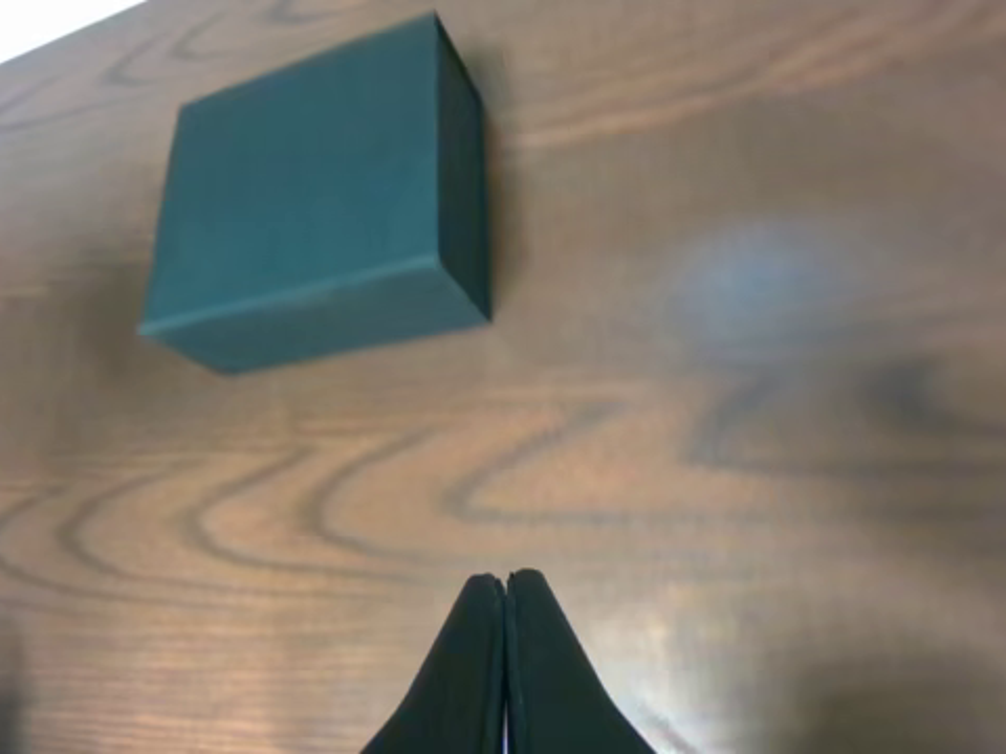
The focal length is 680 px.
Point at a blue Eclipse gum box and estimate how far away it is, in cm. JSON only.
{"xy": [321, 229], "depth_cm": 38.5}
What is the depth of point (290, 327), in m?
0.407
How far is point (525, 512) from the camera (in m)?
0.372
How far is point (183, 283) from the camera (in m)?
0.411
